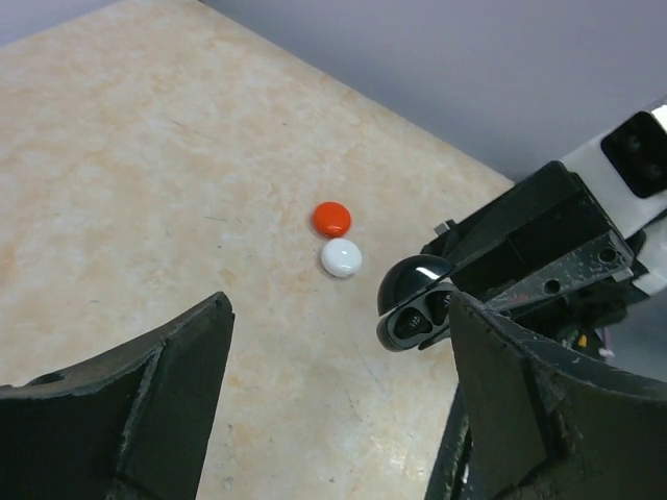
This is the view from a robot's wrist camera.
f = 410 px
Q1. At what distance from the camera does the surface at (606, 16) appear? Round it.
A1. approx. 53 cm

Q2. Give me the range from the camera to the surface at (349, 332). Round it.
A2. approx. 44 cm

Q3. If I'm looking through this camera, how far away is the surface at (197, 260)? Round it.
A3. approx. 44 cm

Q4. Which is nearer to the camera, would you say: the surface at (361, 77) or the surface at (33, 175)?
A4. the surface at (33, 175)

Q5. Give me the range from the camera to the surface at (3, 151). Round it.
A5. approx. 44 cm

